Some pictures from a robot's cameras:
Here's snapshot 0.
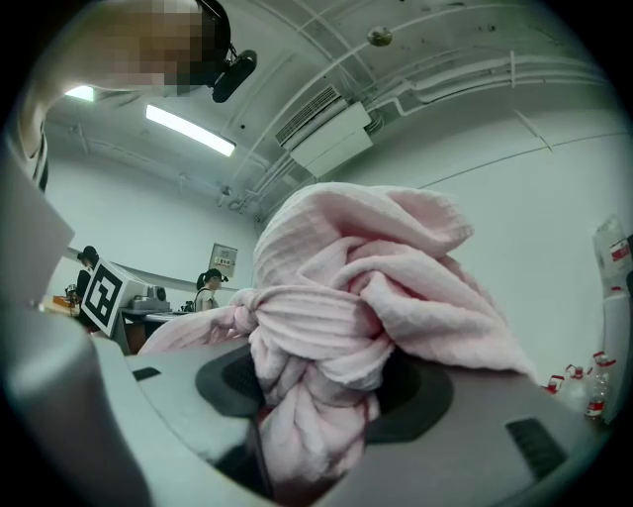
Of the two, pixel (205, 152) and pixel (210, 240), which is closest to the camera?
pixel (205, 152)
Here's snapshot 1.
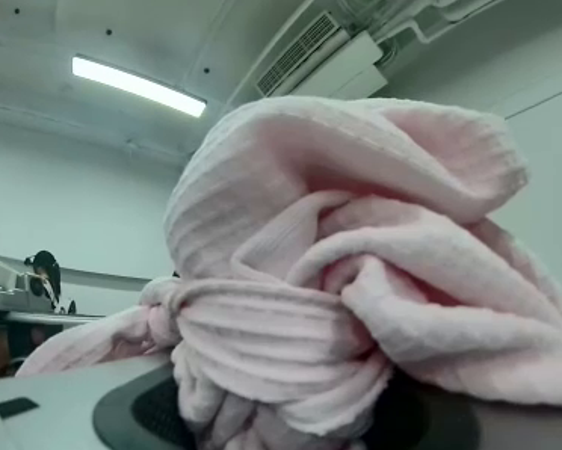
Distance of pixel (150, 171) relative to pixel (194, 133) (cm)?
83
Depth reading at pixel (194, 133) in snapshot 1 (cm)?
280
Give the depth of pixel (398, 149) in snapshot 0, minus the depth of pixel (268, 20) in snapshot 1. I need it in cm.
-24
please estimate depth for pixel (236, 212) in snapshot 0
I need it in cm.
288
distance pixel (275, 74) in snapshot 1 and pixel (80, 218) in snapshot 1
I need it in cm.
267
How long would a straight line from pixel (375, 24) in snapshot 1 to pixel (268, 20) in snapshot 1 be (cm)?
97
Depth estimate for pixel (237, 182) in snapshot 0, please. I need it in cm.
245
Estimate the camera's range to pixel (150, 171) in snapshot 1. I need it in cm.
289
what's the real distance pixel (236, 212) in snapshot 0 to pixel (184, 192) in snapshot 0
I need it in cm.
110
